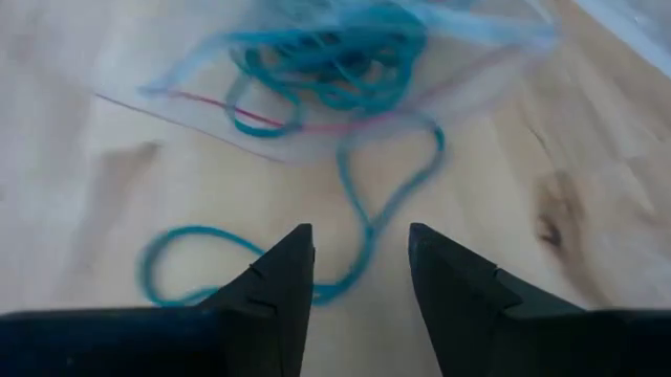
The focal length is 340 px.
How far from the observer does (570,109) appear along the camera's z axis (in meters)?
0.127

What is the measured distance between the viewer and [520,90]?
0.133 meters

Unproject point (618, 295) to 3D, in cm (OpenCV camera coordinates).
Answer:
(8.4, 3.2, 10.0)

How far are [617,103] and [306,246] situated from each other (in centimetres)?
12.7

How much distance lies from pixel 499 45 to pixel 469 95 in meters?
0.030

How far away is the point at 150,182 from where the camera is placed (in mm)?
142

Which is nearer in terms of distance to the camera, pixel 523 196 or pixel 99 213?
pixel 523 196

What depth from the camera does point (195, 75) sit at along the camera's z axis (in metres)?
0.163

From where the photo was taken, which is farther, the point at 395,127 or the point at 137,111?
the point at 137,111

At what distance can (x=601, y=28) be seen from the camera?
0.138m

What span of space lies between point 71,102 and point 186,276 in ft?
0.387

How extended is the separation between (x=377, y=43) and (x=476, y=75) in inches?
1.75

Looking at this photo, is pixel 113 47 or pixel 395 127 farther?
pixel 113 47

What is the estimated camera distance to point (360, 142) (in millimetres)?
135

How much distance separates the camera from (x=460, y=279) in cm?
7.3

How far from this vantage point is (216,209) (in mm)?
132

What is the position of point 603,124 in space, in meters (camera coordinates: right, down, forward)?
(0.097, -0.023, 0.122)

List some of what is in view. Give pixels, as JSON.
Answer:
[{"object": "loose teal band", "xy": [367, 237]}]
